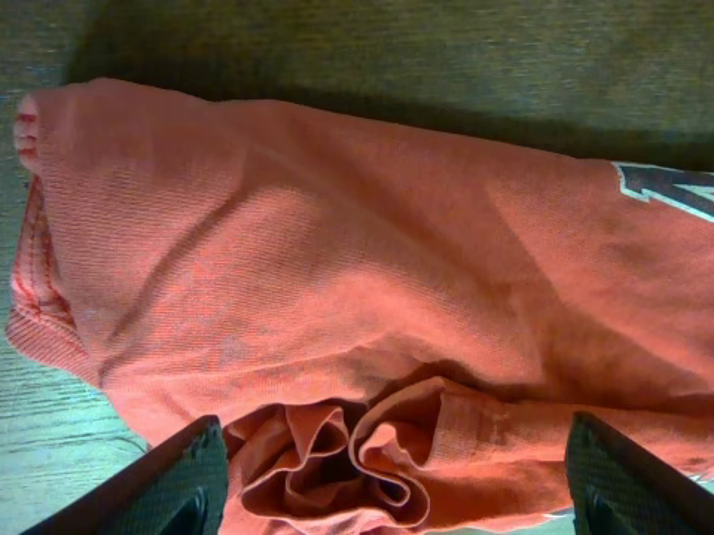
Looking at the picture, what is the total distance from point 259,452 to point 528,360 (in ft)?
0.30

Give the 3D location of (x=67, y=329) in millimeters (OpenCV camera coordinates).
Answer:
(-89, 19, 156)

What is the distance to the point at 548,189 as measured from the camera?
127mm

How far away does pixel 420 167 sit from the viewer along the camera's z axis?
12.1 centimetres

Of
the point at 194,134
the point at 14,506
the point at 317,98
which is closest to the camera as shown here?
the point at 194,134

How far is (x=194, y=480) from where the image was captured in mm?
84

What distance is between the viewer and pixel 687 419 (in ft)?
0.51

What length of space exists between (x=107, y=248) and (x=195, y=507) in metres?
0.05

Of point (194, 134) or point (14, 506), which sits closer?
point (194, 134)

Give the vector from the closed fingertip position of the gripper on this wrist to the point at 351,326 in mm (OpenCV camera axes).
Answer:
(-9, -19, 30)

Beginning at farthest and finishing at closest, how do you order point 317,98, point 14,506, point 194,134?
point 14,506 → point 317,98 → point 194,134

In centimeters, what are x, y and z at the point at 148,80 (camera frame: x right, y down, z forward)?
(-5.3, -4.7, 12.7)

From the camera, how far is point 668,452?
15.4 centimetres

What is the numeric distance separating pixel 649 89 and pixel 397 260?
0.09 m

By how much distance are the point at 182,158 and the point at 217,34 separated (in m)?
0.04

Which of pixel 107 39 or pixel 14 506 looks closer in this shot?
pixel 107 39

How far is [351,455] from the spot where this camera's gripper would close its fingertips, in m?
0.07

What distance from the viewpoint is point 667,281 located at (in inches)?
5.42

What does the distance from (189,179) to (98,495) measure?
0.193 feet

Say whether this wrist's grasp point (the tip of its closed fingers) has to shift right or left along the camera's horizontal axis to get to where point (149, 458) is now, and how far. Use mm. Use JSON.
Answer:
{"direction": "left", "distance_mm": 39}

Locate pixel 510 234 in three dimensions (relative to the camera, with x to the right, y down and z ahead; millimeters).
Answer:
(42, -9, 129)

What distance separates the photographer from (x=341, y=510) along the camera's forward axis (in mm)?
160

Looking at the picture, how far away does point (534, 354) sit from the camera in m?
0.14

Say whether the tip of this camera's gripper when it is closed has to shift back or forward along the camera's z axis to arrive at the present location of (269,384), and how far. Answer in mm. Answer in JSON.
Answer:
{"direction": "forward", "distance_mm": 41}

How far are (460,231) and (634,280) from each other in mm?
57

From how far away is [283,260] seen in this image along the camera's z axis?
109mm

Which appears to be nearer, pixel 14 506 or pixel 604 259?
pixel 604 259
